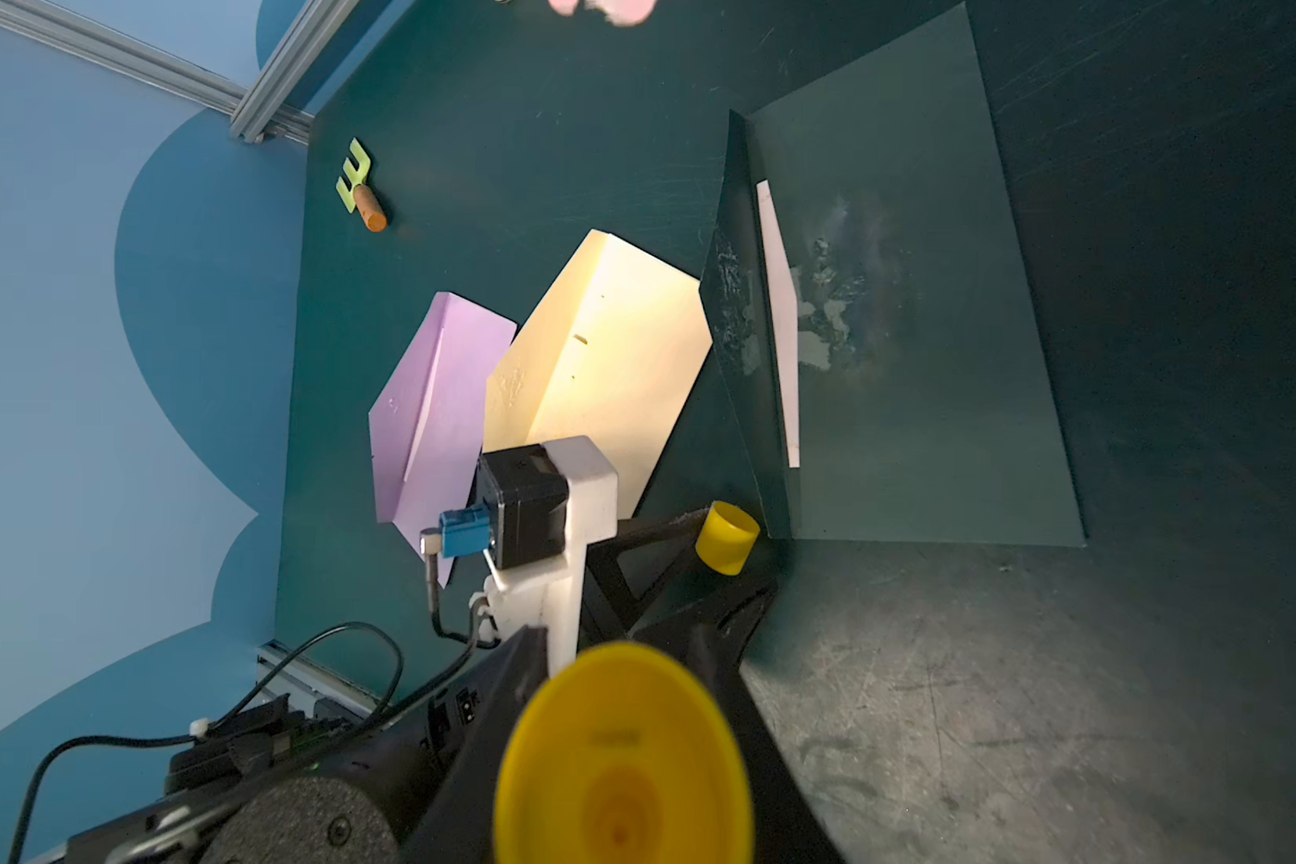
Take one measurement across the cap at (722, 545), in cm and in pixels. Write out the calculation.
Physical size ≈ 3.2 cm
Edges: (712, 568), (740, 509)
Size in the image = √((740 − 712)² + (568 − 509)²) = 65 px
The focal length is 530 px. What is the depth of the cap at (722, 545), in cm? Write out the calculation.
Depth = focal length × physical size / size in the image = 530 × 3.2 / 65 = 26.1 cm
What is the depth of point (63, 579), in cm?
57.6
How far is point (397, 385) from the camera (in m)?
0.509
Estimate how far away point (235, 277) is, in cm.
73.1
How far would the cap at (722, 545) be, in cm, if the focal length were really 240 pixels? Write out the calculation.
Depth = focal length × physical size / size in the image = 240 × 3.2 / 65 = 11.8 cm
